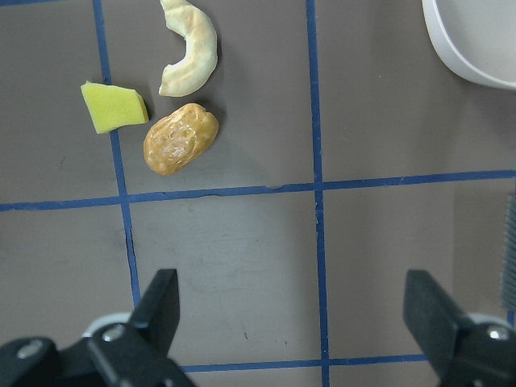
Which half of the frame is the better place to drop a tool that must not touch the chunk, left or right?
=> Right.
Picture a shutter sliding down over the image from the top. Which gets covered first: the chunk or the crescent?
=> The crescent.
